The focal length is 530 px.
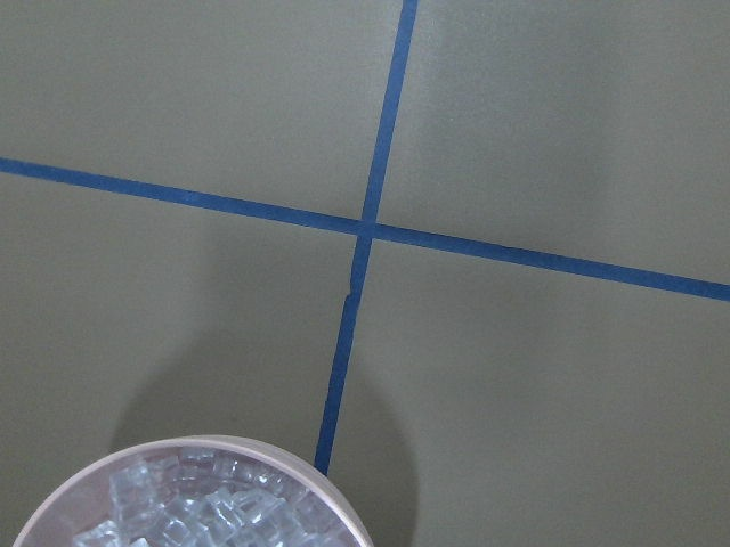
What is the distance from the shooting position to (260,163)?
13.98 inches

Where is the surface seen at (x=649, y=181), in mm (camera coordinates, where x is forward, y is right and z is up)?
(337, 181, 58)

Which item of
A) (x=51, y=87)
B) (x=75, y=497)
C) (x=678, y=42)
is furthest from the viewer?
(x=51, y=87)

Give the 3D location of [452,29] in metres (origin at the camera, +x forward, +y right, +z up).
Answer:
(0.351, 0.057, 0.162)

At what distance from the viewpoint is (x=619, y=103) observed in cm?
34.1

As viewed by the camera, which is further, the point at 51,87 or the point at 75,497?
the point at 51,87

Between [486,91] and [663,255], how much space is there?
155 millimetres

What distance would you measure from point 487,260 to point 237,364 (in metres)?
0.18

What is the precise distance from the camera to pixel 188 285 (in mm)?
355

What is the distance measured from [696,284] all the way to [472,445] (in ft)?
0.57

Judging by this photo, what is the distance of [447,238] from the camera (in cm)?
34.5

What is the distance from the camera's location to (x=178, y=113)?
36.1 centimetres

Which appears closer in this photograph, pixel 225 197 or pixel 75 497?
pixel 75 497

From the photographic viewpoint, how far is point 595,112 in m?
0.34

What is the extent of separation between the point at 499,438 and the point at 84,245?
305mm

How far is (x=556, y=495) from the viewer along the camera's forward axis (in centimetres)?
33.3

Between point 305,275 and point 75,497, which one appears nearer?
point 75,497

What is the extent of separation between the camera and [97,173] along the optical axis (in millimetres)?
362

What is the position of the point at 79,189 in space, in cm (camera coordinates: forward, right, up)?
(36.3, -19.8, 5.7)

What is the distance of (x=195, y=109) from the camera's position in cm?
36.0

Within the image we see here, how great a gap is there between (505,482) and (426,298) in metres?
0.13

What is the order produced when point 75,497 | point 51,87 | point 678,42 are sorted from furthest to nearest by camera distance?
point 51,87 → point 678,42 → point 75,497

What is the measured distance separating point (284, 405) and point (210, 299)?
3.39 inches
